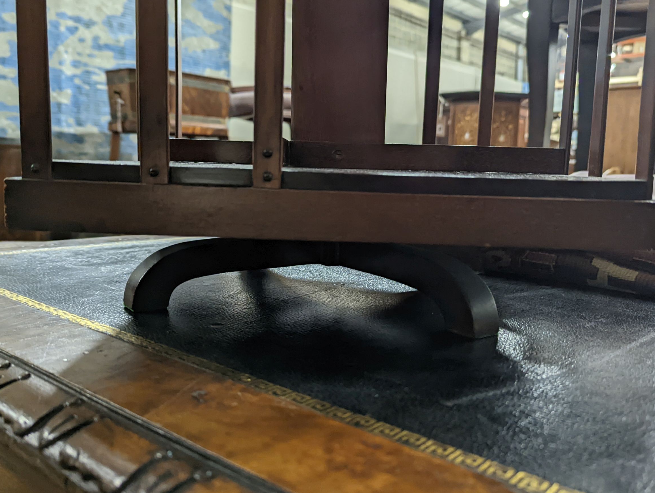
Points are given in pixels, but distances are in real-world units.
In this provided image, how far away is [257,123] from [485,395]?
365 mm

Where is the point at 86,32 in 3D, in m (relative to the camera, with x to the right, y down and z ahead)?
(-1.52, -1.36, 3.22)

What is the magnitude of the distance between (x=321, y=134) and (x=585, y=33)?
1829 millimetres

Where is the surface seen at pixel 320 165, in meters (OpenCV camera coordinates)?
(-0.01, -0.14, 0.87)

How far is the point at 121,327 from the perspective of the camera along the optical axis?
0.71m

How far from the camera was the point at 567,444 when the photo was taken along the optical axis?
0.42 m

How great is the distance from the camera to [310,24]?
911 mm

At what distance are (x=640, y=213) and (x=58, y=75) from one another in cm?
343

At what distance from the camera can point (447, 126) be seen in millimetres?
4760

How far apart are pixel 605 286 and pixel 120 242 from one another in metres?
1.34

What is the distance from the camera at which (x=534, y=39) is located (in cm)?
204

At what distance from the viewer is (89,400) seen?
49cm

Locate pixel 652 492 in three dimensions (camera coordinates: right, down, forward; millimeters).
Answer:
(222, 168, 353)

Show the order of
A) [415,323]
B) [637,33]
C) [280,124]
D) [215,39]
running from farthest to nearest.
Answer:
[215,39], [637,33], [415,323], [280,124]

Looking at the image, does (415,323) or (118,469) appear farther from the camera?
(415,323)

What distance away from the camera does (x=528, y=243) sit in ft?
1.78

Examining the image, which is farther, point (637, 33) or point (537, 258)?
point (637, 33)

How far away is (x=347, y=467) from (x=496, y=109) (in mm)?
4439

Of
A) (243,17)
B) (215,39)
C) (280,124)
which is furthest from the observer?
(243,17)

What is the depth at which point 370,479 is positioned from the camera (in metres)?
0.37

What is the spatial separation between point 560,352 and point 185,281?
23.4 inches

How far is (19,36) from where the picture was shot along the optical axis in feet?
1.85

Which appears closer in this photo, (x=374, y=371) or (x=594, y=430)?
(x=594, y=430)
